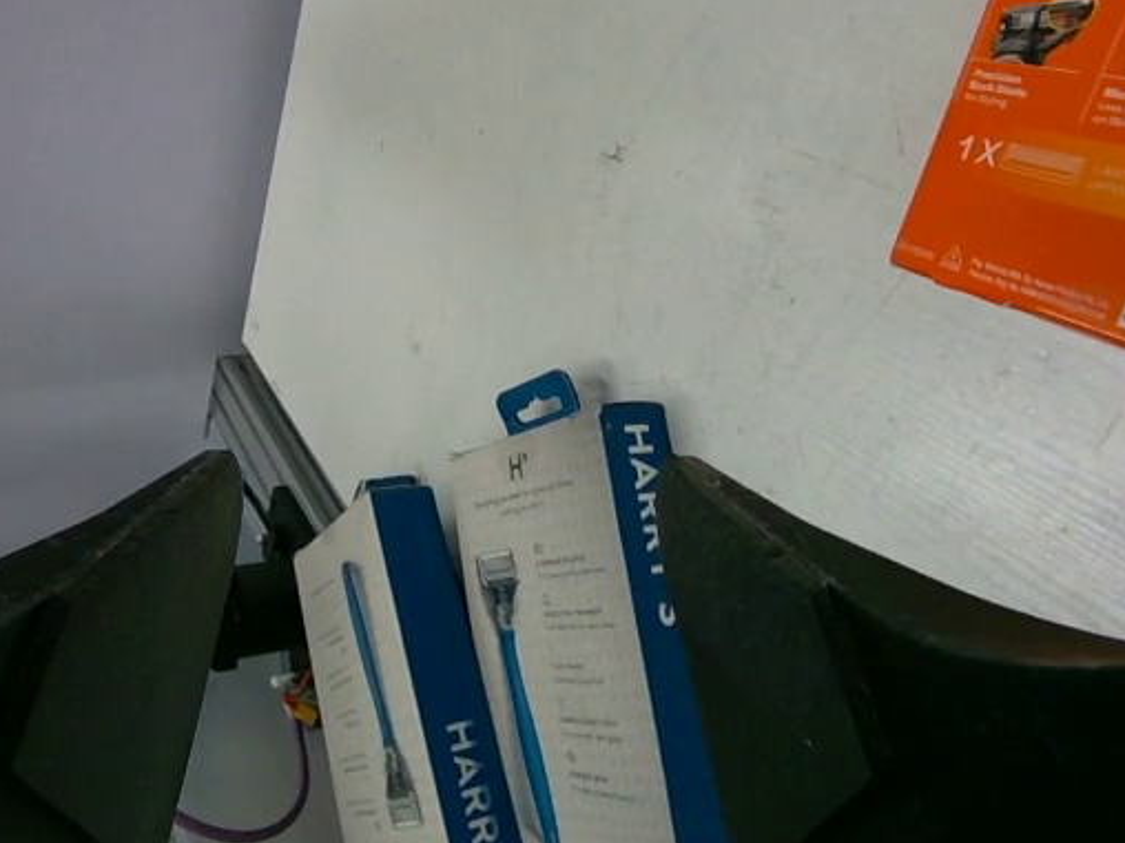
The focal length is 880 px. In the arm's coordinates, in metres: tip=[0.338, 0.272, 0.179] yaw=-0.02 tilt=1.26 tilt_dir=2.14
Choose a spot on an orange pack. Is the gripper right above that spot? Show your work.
Orange pack: pixel (1037, 209)
Going straight down, the gripper lands at: (983, 430)
Gap right in the picture ≈ 0.027 m
Gap up in the picture ≈ 0.054 m
Picture right, in the arm's axes = (cos(yaw), sin(yaw)) = (cos(-0.02), sin(-0.02)) = (1.000, -0.020)
Picture up, in the arm's axes = (-sin(yaw), cos(yaw)) = (0.020, 1.000)
Move = gap right × picture right + gap up × picture up = 0.027 × (1.000, -0.020) + 0.054 × (0.020, 1.000) = (0.028, 0.053) m
Target = tip + move = (0.338, 0.272) + (0.028, 0.053) = (0.366, 0.325) m
Length of the move = √(0.028² + 0.053²) = 0.060 m
Lined up (within 0.02 m)? 0.060 ≥ 0.02, so no
